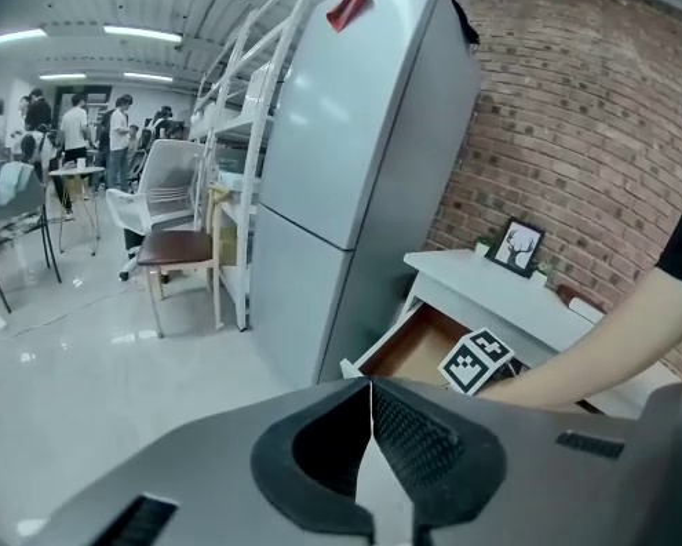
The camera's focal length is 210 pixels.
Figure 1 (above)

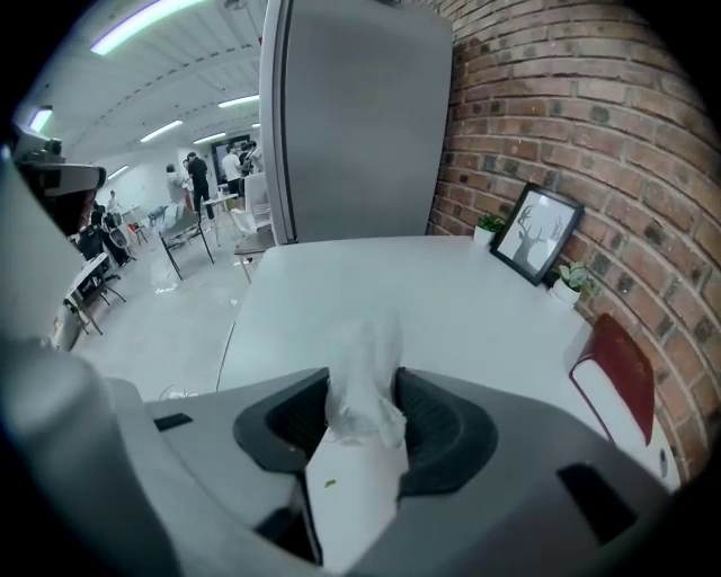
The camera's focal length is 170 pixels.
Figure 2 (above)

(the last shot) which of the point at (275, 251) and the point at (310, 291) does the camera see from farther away point at (275, 251)
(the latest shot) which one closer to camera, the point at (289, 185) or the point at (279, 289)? point at (279, 289)
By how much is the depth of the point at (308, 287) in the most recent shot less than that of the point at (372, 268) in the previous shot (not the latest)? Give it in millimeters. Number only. 405
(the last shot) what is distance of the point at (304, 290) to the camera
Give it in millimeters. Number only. 253
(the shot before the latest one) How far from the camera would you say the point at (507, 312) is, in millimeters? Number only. 287
